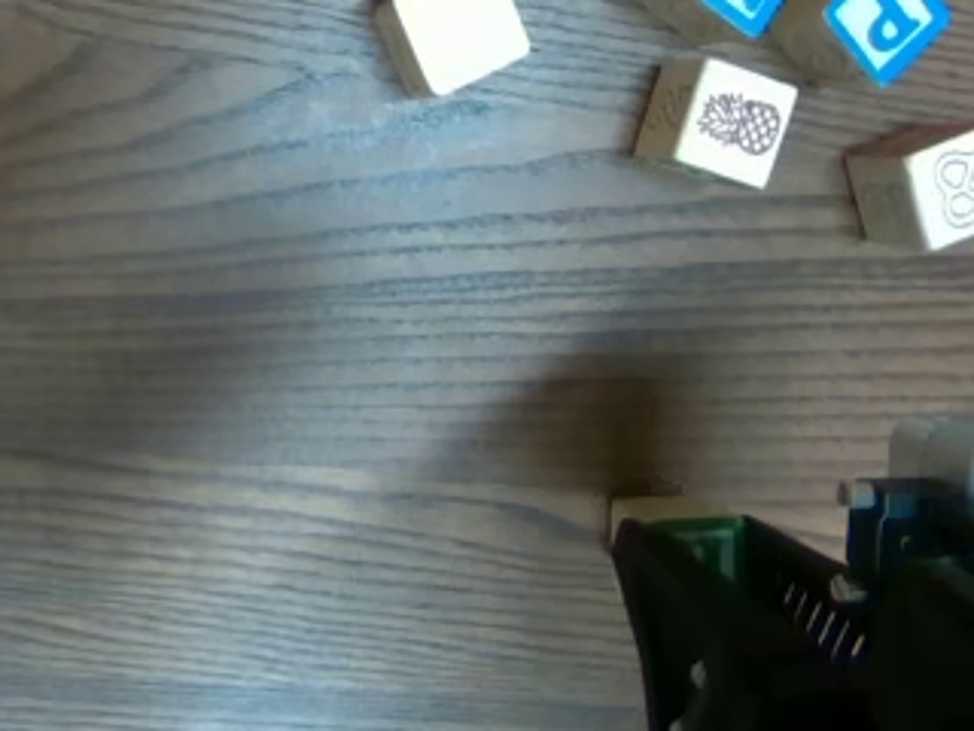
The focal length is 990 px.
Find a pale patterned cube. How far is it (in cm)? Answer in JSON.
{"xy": [719, 108], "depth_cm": 27.8}
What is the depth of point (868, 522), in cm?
19.5
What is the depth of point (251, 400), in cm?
30.2
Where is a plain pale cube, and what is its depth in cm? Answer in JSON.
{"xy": [448, 19], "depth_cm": 26.4}
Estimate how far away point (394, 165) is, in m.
0.30
